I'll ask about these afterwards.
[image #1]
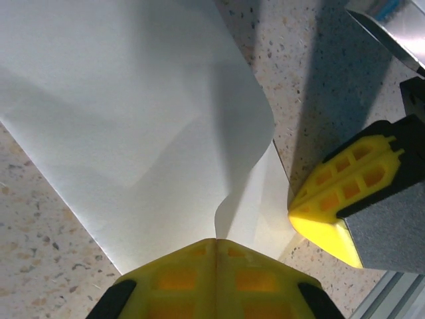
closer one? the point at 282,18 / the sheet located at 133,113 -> sheet located at 133,113
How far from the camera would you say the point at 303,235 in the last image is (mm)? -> 146
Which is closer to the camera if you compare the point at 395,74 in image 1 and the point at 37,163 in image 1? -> point at 37,163 in image 1
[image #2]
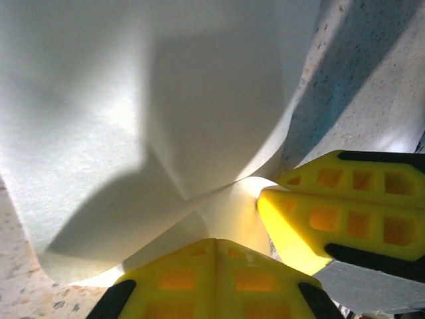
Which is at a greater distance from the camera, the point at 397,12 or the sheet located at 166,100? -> point at 397,12
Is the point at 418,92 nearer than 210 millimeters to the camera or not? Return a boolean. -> false
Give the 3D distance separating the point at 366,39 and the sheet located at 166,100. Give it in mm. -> 127
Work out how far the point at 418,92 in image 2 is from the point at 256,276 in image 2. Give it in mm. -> 334
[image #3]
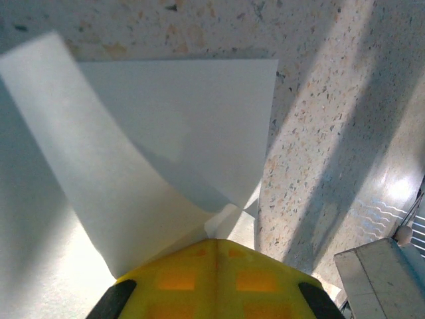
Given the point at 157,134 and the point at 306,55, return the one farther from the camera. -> point at 306,55
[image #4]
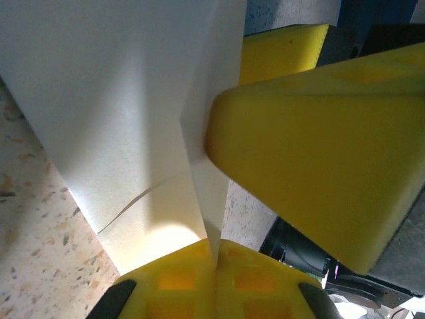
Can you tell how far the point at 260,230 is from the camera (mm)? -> 271
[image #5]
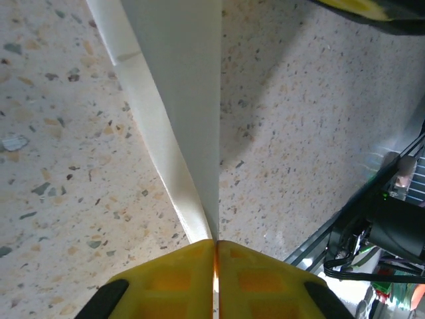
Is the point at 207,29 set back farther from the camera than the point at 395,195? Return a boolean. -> false
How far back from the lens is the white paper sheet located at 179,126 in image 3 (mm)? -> 68
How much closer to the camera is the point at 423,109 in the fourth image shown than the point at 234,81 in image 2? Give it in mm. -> 43
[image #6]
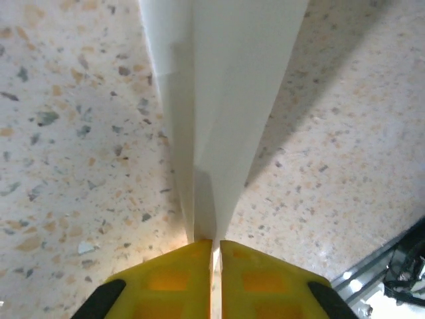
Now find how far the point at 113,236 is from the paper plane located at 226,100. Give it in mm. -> 55
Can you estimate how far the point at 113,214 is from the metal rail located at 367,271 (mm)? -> 231
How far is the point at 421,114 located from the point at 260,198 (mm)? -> 139
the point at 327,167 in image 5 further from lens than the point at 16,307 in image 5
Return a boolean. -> true
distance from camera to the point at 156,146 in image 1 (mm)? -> 108
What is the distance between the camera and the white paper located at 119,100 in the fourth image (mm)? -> 72
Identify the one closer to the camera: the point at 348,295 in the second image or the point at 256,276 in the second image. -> point at 256,276 in the second image
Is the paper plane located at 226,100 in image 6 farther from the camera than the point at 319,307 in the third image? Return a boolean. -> true
